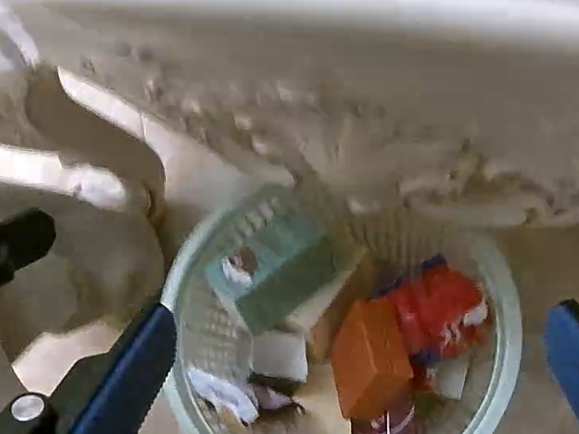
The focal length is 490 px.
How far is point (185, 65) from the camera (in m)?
0.23
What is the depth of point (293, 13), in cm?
11.0
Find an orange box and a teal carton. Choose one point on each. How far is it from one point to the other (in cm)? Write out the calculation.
Orange box: pixel (366, 355), depth ≈ 32.0 cm
Teal carton: pixel (283, 263), depth ≈ 34.7 cm
Difference across the image ≈ 8.6 cm
Depth difference = 34.7 - 32.0 = 2.7 cm
Distance = sqrt(difference across the image^2 + depth difference^2) = sqrt(8.6^2 + 2.7^2) = 9.0 cm
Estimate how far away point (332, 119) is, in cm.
21.2
